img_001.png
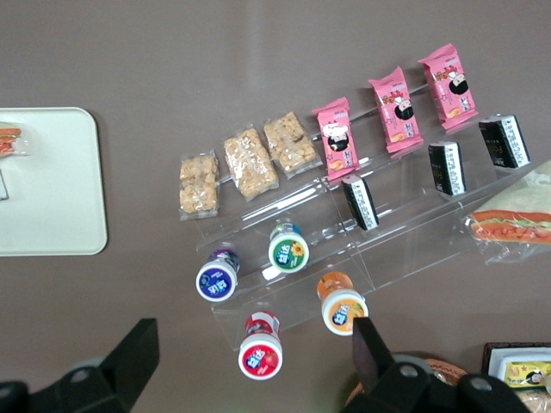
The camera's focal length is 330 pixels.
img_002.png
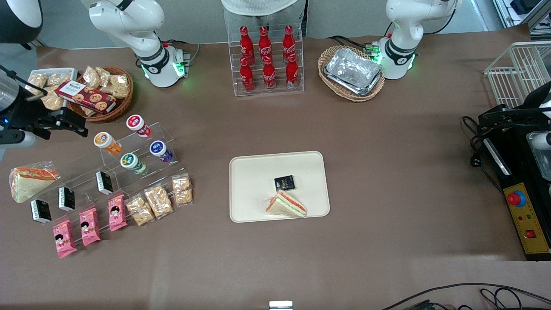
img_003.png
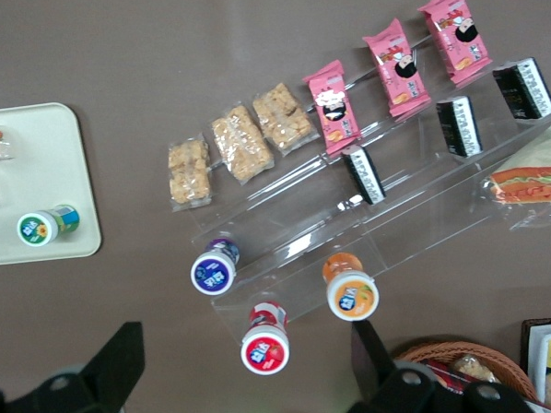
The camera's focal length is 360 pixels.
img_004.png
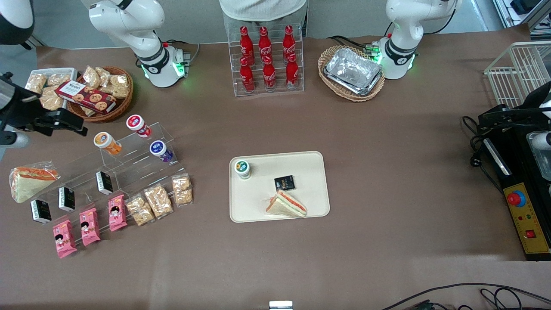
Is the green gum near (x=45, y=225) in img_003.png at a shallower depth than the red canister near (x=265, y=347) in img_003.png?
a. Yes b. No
b. No
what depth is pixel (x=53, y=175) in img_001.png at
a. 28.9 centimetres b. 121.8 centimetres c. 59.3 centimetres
c. 59.3 centimetres
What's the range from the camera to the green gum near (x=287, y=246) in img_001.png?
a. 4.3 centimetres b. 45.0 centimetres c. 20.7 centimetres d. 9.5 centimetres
b. 45.0 centimetres
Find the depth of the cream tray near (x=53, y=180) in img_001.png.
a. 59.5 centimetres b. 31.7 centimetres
a. 59.5 centimetres
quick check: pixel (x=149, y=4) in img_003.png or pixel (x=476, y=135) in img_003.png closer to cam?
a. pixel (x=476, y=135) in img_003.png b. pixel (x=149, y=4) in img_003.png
a. pixel (x=476, y=135) in img_003.png
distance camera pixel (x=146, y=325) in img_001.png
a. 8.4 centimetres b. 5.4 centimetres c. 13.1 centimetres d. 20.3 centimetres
c. 13.1 centimetres
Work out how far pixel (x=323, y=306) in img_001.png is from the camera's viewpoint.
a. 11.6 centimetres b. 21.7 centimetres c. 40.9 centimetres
c. 40.9 centimetres
